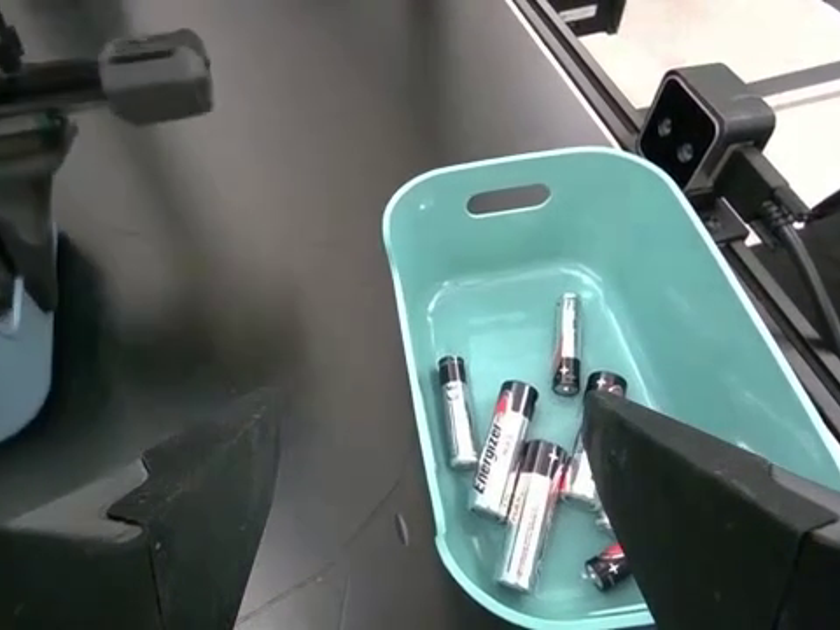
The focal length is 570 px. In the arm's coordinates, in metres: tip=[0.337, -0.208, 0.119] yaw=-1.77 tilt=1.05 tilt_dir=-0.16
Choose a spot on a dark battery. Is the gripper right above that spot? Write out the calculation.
Dark battery: at (606, 567)
Spot straight below the gripper: (438, 582)
Gap right in the picture ≈ 0.054 m
Gap up in the picture ≈ 0.000 m
Picture right, in the arm's axes = (cos(yaw), sin(yaw)) = (cos(-1.77), sin(-1.77)) = (-0.198, -0.980)
Picture up, in the arm's axes = (-sin(yaw), cos(yaw)) = (0.980, -0.198)
Move = gap right * picture right + gap up * picture up = 0.054 * (-0.198, -0.980) + 0.000 * (0.980, -0.198) = (-0.011, -0.053) m
Target = tip + move = (0.337, -0.208) + (-0.011, -0.053) = (0.326, -0.261) m
Distance to move = sqrt((-0.011)^2 + (-0.053)^2) = 0.054 m
Lined up (within 0.02 m)? 0.054 >= 0.02, so no
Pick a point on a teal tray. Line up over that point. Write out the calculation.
Teal tray: at (609, 242)
Spot straight below the gripper: (438, 582)
Gap right in the picture ≈ 0.077 m
Gap up in the picture ≈ 0.115 m
Picture right, in the arm's axes = (cos(yaw), sin(yaw)) = (cos(-1.77), sin(-1.77)) = (-0.198, -0.980)
Picture up, in the arm's axes = (-sin(yaw), cos(yaw)) = (0.980, -0.198)
Move = gap right * picture right + gap up * picture up = 0.077 * (-0.198, -0.980) + 0.115 * (0.980, -0.198) = (0.097, -0.098) m
Target = tip + move = (0.337, -0.208) + (0.097, -0.098) = (0.434, -0.306) m
Distance to move = sqrt(0.097^2 + (-0.098)^2) = 0.138 m
Already lined up (within 0.02 m)? 0.138 >= 0.02, so no
